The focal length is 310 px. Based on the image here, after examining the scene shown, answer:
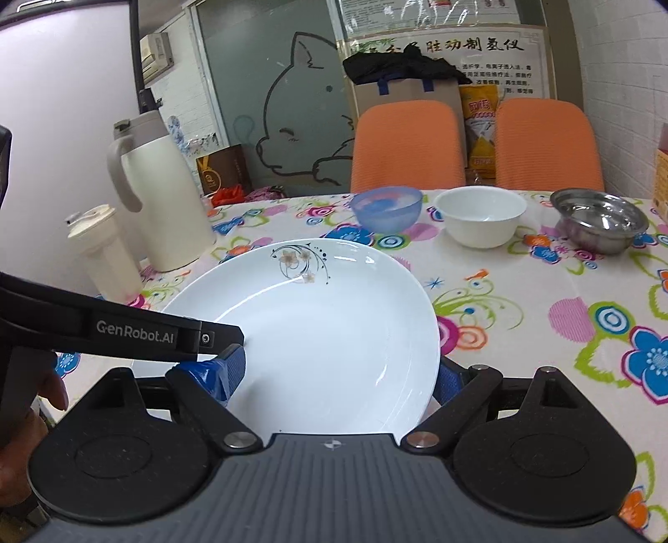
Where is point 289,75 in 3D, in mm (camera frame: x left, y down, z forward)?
(233, -1009, 1348)

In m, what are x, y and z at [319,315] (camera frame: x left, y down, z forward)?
(0.009, 0.024, 0.175)

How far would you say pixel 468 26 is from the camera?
2.945ft

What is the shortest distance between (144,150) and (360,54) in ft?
3.541

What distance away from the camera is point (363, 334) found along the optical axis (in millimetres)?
156

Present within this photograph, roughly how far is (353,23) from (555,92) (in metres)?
0.939

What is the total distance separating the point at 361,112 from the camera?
44.89 inches

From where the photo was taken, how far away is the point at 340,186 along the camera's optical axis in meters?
1.625

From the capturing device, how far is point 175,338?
0.347 feet

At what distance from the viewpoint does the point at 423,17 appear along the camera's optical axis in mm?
950

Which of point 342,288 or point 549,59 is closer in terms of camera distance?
point 342,288

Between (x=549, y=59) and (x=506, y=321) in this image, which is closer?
(x=506, y=321)

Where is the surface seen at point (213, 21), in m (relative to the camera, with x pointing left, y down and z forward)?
(0.705, -1.454, 1.253)

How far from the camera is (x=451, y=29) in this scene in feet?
3.082

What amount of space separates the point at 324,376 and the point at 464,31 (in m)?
1.418

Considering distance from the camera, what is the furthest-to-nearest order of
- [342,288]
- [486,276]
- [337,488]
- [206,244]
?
1. [206,244]
2. [486,276]
3. [342,288]
4. [337,488]

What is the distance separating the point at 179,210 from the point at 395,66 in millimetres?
1008

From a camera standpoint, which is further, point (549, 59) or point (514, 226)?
point (549, 59)

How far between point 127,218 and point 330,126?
4.149ft

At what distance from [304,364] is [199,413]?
94mm

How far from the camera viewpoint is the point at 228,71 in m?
1.422

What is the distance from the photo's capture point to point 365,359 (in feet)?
0.474

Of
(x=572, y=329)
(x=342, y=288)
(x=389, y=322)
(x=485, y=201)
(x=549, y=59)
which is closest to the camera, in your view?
(x=389, y=322)
